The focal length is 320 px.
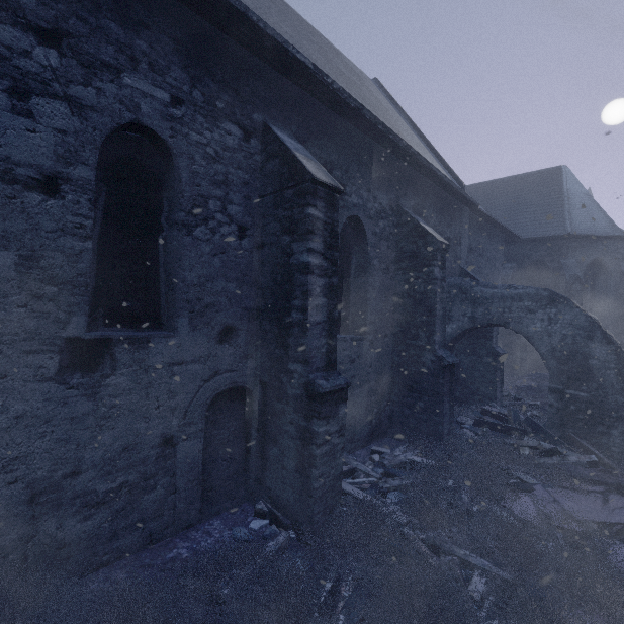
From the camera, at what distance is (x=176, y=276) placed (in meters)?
4.37

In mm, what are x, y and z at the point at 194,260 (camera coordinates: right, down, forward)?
(-1654, -728, 4542)

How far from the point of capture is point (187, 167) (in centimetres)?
441

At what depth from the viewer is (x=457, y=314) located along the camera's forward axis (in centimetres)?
1005

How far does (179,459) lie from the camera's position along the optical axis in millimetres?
4505

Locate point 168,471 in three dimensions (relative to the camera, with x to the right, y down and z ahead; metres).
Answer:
(-1.96, 2.17, 4.40)

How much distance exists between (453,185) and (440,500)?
8.46 m

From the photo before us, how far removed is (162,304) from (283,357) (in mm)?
1887

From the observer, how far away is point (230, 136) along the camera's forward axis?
4.85m

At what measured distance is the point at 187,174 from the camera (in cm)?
442

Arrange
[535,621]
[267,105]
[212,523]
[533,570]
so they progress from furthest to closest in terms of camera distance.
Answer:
[267,105]
[212,523]
[533,570]
[535,621]

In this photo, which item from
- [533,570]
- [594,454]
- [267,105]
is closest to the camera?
[533,570]

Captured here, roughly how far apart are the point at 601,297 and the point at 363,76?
51.6 ft

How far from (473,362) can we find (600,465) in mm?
4375

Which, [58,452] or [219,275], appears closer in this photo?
[58,452]

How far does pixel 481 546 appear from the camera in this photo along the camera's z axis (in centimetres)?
427

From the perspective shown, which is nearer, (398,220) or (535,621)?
(535,621)

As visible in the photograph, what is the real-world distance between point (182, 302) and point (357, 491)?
4.16 meters

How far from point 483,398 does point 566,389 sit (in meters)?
3.09

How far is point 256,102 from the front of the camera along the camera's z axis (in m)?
5.16

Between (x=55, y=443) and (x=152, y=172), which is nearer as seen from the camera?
(x=55, y=443)

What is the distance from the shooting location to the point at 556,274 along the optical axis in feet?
55.1

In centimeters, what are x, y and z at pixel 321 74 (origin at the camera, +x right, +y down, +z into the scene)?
(15, -393, 533)
